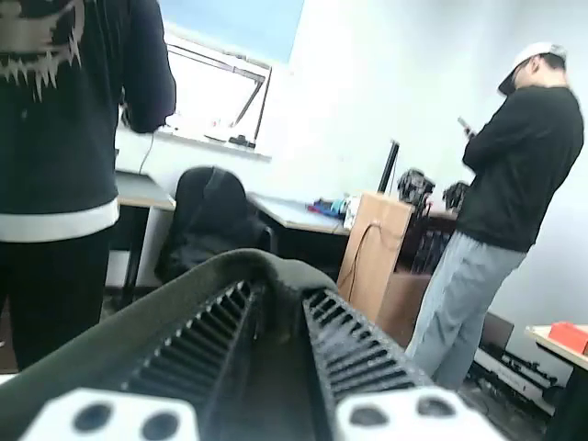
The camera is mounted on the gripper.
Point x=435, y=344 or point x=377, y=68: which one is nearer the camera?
point x=435, y=344
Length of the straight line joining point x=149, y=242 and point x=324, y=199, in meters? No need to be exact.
approx. 1.0 metres
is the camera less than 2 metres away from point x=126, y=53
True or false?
true
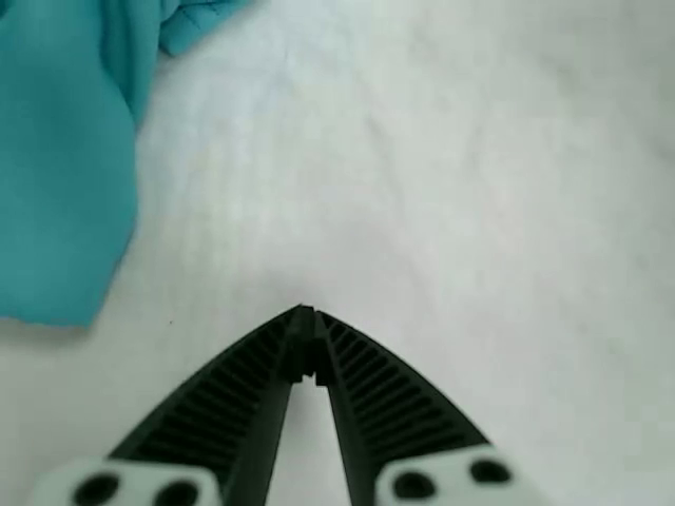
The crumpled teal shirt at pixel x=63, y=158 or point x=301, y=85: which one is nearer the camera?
the crumpled teal shirt at pixel x=63, y=158
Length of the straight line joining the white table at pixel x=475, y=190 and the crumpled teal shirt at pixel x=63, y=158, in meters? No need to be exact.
approx. 0.1 metres
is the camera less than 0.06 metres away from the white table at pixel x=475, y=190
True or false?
false
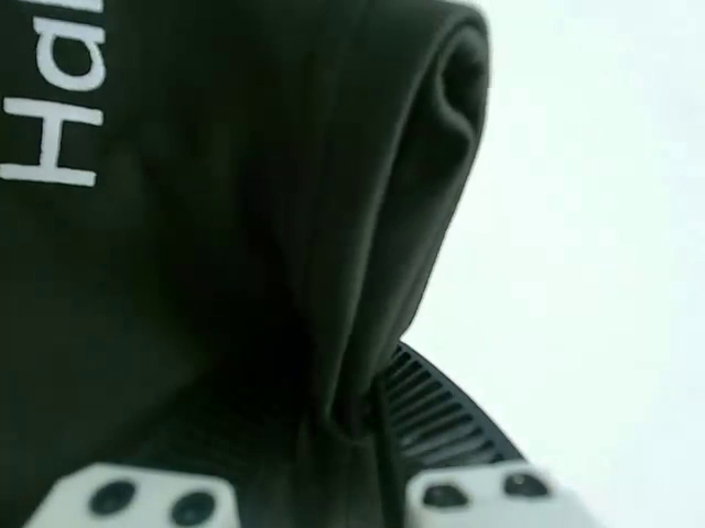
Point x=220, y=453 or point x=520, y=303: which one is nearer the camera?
point x=220, y=453
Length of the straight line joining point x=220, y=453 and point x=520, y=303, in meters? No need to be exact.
approx. 0.1 metres
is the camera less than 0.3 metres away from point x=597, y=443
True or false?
true
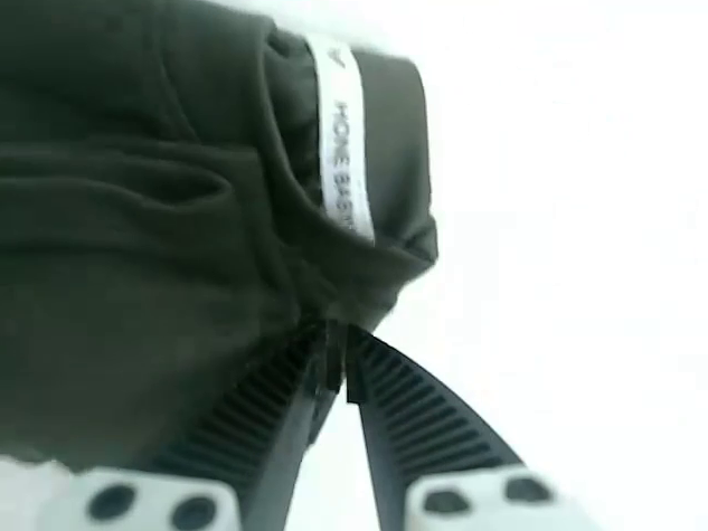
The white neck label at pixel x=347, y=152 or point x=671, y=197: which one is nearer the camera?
the white neck label at pixel x=347, y=152
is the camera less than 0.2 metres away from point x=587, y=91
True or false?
true
